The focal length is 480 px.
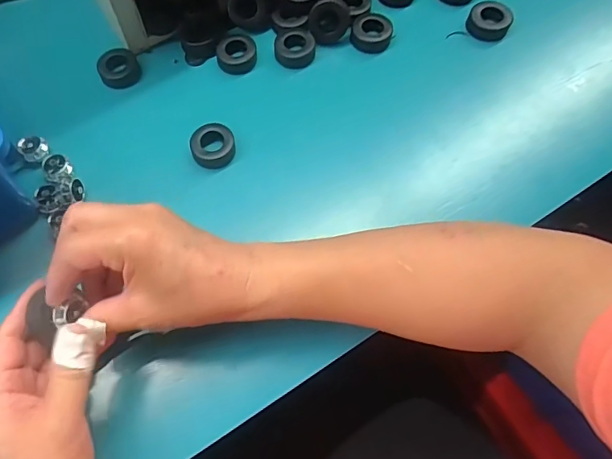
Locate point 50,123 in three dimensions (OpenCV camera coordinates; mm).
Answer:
(-236, -98, 417)

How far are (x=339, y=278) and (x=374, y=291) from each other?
2.4cm

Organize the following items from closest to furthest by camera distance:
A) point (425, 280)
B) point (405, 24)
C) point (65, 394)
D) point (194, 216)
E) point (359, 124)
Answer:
point (65, 394)
point (425, 280)
point (194, 216)
point (359, 124)
point (405, 24)

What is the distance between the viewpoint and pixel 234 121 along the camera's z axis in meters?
0.437

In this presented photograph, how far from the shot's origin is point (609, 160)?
46.2 cm

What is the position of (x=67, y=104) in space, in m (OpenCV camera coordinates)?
(-0.229, -0.121, 0.435)

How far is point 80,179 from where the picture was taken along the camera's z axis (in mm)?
392

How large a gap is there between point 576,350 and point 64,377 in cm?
28.6

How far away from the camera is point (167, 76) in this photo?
0.461m

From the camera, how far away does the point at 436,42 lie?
0.499 meters

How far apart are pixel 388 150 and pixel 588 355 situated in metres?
0.223

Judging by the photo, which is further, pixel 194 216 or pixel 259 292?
pixel 194 216

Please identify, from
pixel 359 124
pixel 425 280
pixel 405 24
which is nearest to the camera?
pixel 425 280

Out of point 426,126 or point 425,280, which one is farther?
point 426,126

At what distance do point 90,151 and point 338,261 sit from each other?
255 millimetres

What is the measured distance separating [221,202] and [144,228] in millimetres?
138

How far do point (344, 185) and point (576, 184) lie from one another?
194 mm

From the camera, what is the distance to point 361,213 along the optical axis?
0.406m

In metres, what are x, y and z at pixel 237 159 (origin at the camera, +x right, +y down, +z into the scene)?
(-0.062, -0.062, 0.420)

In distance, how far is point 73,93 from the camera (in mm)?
443

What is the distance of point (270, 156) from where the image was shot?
426mm

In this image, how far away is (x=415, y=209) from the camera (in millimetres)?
408

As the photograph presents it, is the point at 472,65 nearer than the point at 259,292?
No
